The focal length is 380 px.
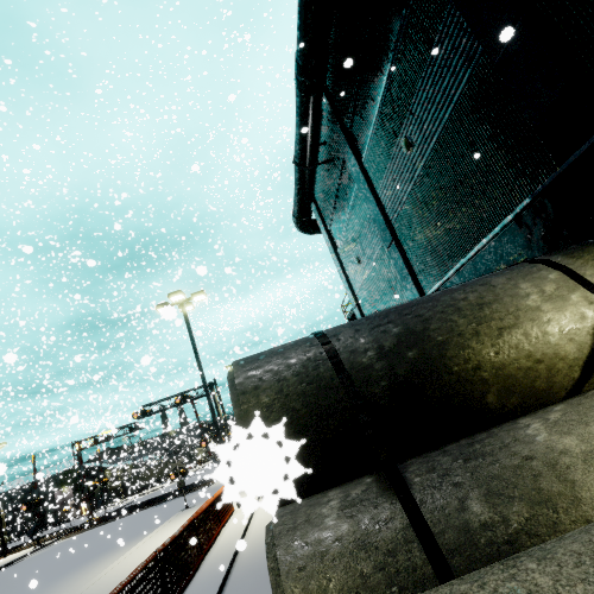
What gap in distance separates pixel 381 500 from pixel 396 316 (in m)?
2.22

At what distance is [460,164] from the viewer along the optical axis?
9516mm

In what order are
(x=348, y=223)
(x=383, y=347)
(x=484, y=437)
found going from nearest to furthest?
(x=484, y=437) < (x=383, y=347) < (x=348, y=223)

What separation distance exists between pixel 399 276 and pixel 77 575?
17.8 meters

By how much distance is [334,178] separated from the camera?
19125 mm

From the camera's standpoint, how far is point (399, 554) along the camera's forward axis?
288 cm

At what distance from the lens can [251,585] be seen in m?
7.38

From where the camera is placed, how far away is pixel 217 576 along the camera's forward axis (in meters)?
8.07

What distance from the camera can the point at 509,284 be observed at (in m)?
4.88

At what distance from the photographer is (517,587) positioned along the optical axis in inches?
55.9

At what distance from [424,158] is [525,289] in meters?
7.28

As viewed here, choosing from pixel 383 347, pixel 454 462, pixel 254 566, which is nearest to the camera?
pixel 454 462

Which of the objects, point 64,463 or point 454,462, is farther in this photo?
point 64,463

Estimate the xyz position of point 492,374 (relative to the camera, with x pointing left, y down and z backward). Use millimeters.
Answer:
(-2170, 873, -4260)

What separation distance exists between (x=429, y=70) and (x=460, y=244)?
4337 millimetres

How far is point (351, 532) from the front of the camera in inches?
121

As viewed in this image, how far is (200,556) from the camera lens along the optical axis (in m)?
9.65

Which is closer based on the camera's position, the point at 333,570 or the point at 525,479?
the point at 333,570

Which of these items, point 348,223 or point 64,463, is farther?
point 64,463

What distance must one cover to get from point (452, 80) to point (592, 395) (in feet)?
25.2

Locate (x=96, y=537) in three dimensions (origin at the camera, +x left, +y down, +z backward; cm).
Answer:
(1405, 1688, -2552)

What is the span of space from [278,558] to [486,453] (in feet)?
6.87

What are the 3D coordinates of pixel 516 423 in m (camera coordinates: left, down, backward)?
(-2.24, 1.30, -3.91)
